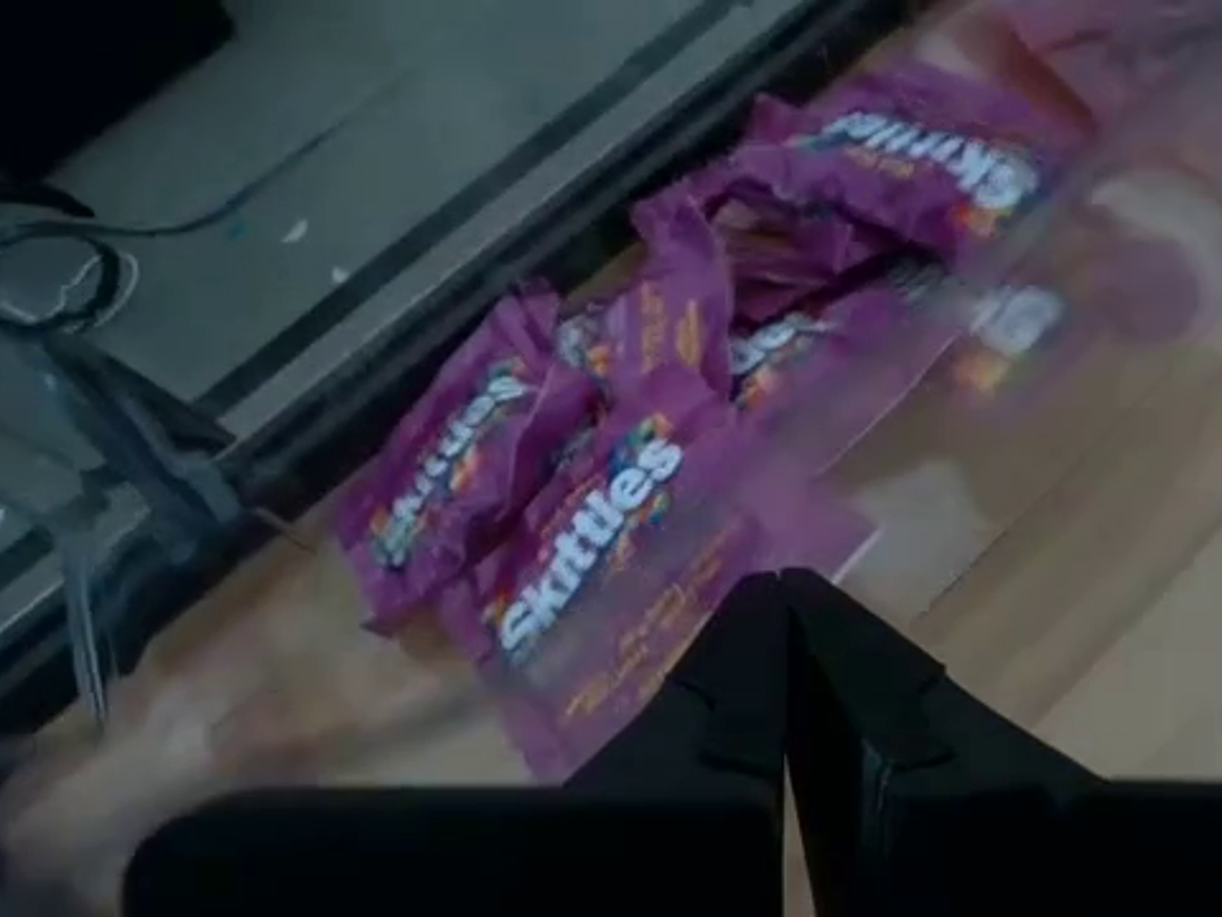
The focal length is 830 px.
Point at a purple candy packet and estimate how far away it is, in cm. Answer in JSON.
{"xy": [675, 508], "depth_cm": 20.0}
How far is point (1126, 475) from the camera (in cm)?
20.1
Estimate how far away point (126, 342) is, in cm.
150.9
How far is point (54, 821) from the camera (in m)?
0.216
